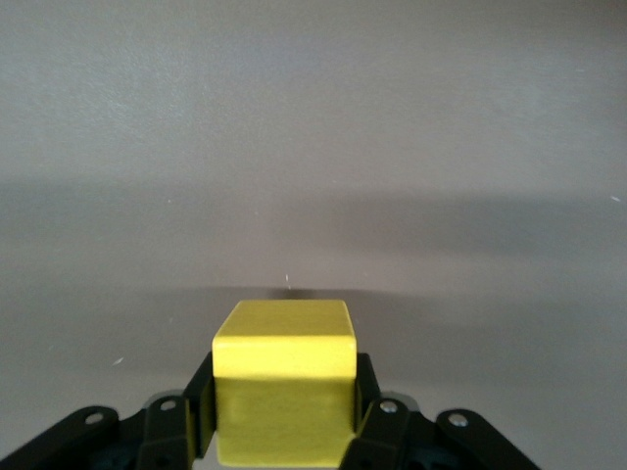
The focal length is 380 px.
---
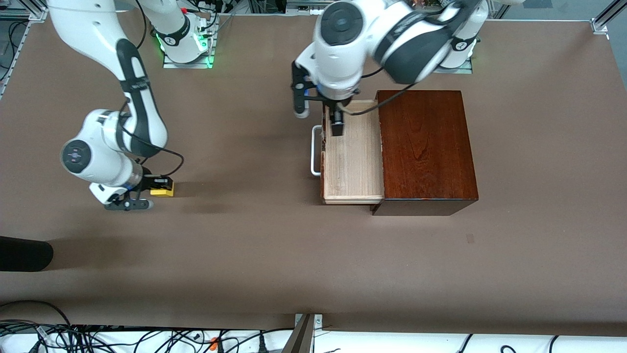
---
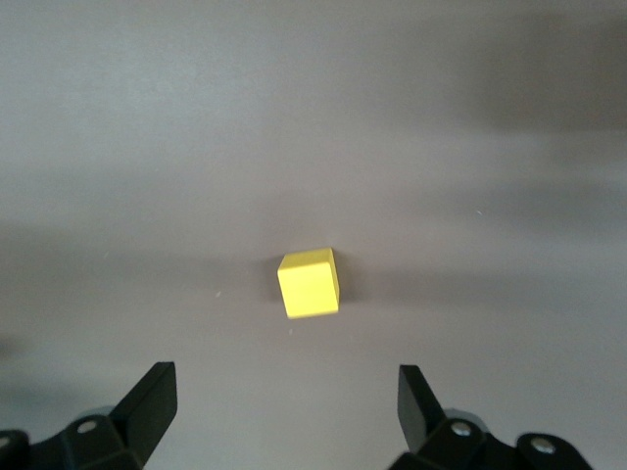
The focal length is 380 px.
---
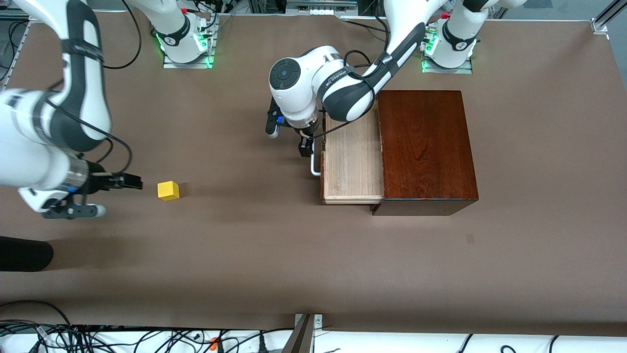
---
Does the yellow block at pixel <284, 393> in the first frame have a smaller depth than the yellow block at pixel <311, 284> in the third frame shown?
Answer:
yes
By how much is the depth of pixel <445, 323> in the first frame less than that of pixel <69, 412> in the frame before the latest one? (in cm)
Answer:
26.4 centimetres
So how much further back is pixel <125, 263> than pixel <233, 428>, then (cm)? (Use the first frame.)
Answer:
7.2 centimetres
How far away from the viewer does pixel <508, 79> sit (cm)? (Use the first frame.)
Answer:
18.3 centimetres
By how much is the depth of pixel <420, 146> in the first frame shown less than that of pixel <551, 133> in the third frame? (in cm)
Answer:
15.6 centimetres
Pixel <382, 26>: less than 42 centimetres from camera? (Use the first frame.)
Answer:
yes
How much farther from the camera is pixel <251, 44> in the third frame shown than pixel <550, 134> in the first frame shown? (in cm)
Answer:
16.0 centimetres
